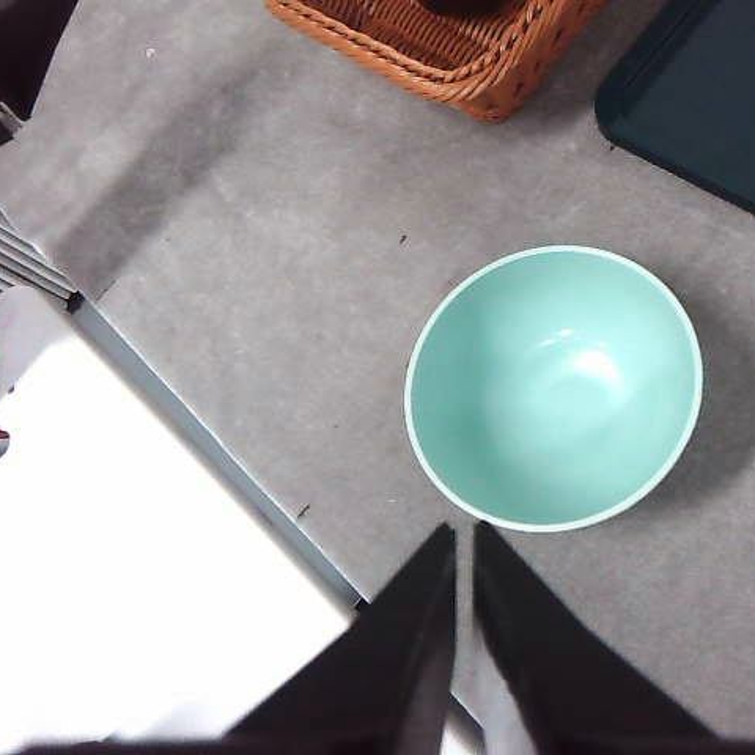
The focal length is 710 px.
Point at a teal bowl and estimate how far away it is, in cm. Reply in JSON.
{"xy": [551, 401], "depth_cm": 32.8}
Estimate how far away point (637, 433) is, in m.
0.302
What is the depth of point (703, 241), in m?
0.336
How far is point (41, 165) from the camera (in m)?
0.537
